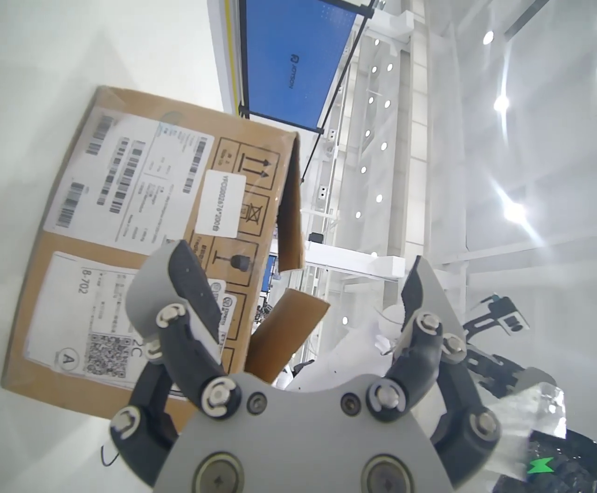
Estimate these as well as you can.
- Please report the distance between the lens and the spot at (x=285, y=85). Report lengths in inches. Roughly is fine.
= 96
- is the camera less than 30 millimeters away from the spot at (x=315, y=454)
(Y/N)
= N
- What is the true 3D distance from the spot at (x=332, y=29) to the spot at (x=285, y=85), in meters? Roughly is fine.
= 0.77
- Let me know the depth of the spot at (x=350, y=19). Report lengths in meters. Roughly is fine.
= 1.73
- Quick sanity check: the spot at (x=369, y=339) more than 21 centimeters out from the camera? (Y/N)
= Y
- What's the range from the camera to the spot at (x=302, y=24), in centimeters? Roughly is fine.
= 182
